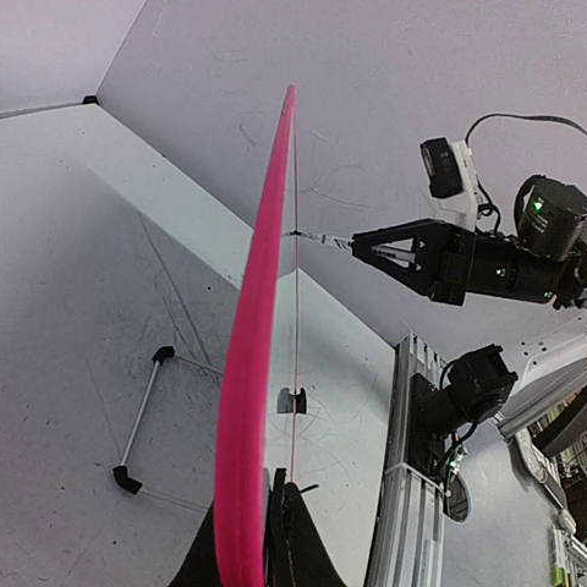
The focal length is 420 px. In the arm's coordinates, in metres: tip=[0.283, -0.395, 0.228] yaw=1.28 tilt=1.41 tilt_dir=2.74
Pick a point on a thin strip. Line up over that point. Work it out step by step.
Thin strip: at (239, 510)
Where the gripper would land: below the picture
Offset right in the picture ~ -0.024 m
Offset up in the picture ~ -0.020 m, after correcting for the viewing angle (in raw pixels, the point is above the landing spot)
Picture right, in the arm's axes = (cos(yaw), sin(yaw)) = (cos(1.28), sin(1.28)) = (0.287, 0.958)
Picture up, in the arm's axes = (-sin(yaw), cos(yaw)) = (-0.958, 0.287)
Move = offset right * picture right + offset up * picture up = -0.024 * (0.287, 0.958) + (-0.020) * (-0.958, 0.287) = (0.012, -0.029) m
Target = tip + move = (0.283, -0.395) + (0.012, -0.029) = (0.295, -0.424) m
Distance to move = sqrt(0.012**2 + (-0.029)**2) = 0.031 m
Lined up before the move (within 0.02 m)? 0.031 >= 0.02, so no
